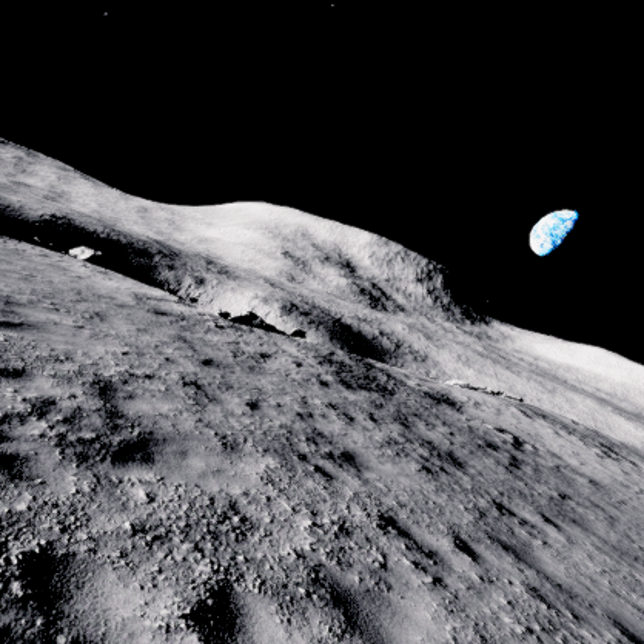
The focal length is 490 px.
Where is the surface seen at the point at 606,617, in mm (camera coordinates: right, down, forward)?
(3276, 3468, 5773)

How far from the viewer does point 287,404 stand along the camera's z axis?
9.81 metres

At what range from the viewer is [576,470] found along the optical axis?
1634cm

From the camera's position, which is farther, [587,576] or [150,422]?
[587,576]

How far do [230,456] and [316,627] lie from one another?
2868 millimetres

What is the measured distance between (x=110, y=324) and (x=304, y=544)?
307 inches

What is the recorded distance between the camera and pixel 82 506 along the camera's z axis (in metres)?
3.29

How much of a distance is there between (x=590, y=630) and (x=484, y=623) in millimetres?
1764

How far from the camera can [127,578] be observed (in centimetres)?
272

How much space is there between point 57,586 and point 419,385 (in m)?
20.3

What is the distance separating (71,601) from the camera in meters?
2.33

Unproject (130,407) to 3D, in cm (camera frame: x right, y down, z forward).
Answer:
(-240, 109, 582)

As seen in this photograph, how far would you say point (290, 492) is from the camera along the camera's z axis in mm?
5337

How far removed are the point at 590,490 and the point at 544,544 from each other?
24.1 feet

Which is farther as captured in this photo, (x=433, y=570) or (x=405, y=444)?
(x=405, y=444)

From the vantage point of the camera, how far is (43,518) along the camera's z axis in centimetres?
294

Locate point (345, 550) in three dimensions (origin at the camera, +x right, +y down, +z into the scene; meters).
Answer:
(0.22, 2.16, 4.42)

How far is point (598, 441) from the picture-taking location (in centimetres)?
2914

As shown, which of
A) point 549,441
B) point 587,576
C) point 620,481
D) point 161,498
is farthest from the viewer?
point 549,441

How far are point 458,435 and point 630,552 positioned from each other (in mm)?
5179

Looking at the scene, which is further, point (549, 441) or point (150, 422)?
point (549, 441)

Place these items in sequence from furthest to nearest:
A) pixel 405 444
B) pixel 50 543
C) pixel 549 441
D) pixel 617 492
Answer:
1. pixel 549 441
2. pixel 617 492
3. pixel 405 444
4. pixel 50 543

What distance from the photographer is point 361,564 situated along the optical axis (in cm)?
427
